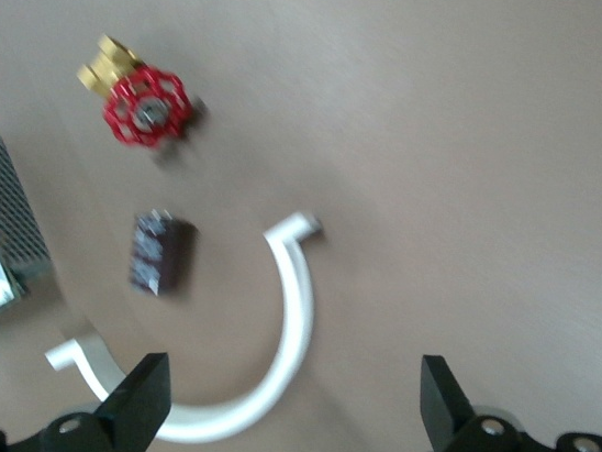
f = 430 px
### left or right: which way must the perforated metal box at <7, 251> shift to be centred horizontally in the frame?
right

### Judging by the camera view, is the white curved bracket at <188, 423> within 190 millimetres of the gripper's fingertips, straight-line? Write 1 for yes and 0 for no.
1

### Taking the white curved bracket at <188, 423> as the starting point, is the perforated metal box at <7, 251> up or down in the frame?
up

